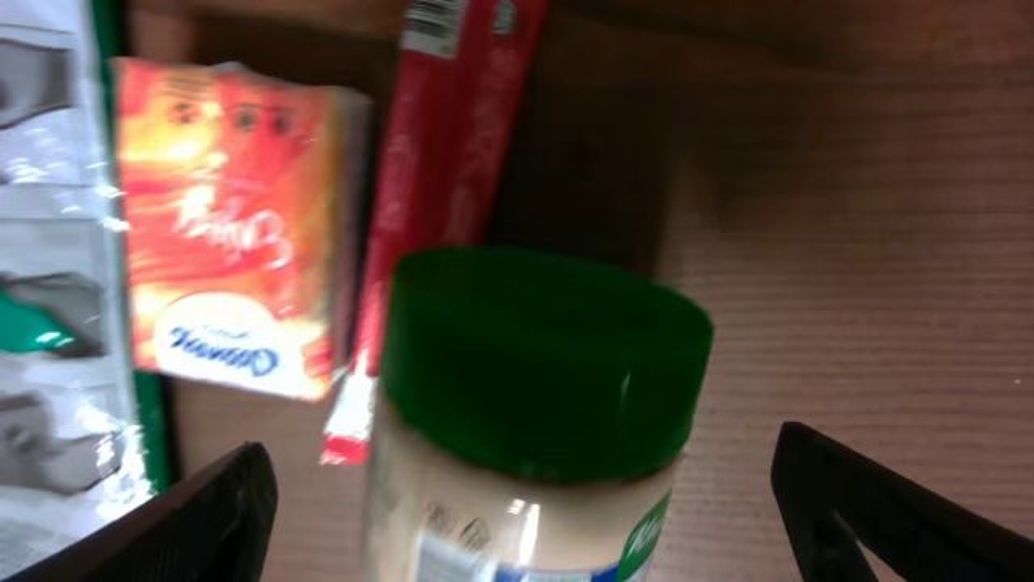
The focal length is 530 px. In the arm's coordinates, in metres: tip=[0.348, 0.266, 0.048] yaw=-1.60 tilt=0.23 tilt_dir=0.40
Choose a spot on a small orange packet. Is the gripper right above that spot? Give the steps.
Small orange packet: at (238, 139)
Where the gripper would land: (510, 480)
Offset right in the picture ≈ -0.063 m
Offset up in the picture ≈ 0.061 m
Picture right, in the arm's axes = (cos(yaw), sin(yaw)) = (cos(-1.60), sin(-1.60)) = (-0.029, -1.000)
Picture up, in the arm's axes = (-sin(yaw), cos(yaw)) = (1.000, -0.029)
Move = offset right * picture right + offset up * picture up = -0.063 * (-0.029, -1.000) + 0.061 * (1.000, -0.029) = (0.063, 0.061) m
New position = tip + move = (0.348, 0.266) + (0.063, 0.061) = (0.411, 0.327) m
Length of the move = sqrt(0.063^2 + 0.061^2) = 0.088 m
Lined up (within 0.02 m)? 0.088 >= 0.02, so no
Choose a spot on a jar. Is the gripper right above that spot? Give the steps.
Jar: at (543, 362)
Where the gripper would land: (510, 480)
Offset right in the picture ≈ 0.006 m
Offset up in the picture ≈ 0.026 m
Picture right, in the arm's axes = (cos(yaw), sin(yaw)) = (cos(-1.60), sin(-1.60)) = (-0.029, -1.000)
Picture up, in the arm's axes = (-sin(yaw), cos(yaw)) = (1.000, -0.029)
Move = offset right * picture right + offset up * picture up = 0.006 * (-0.029, -1.000) + 0.026 * (1.000, -0.029) = (0.026, -0.007) m
New position = tip + move = (0.348, 0.266) + (0.026, -0.007) = (0.374, 0.259) m
Length of the move = sqrt(0.026^2 + (-0.007)^2) = 0.027 m
Lined up (within 0.02 m)? 0.027 >= 0.02, so no
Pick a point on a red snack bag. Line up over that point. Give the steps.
Red snack bag: at (469, 39)
Where the gripper would land: (510, 480)
Offset right in the picture ≈ -0.014 m
Offset up in the picture ≈ 0.085 m
Picture right, in the arm's axes = (cos(yaw), sin(yaw)) = (cos(-1.60), sin(-1.60)) = (-0.029, -1.000)
Picture up, in the arm's axes = (-sin(yaw), cos(yaw)) = (1.000, -0.029)
Move = offset right * picture right + offset up * picture up = -0.014 * (-0.029, -1.000) + 0.085 * (1.000, -0.029) = (0.085, 0.012) m
New position = tip + move = (0.348, 0.266) + (0.085, 0.012) = (0.433, 0.278) m
Length of the move = sqrt(0.085^2 + 0.012^2) = 0.086 m
Lined up before the move (within 0.02 m)? 0.086 >= 0.02, so no
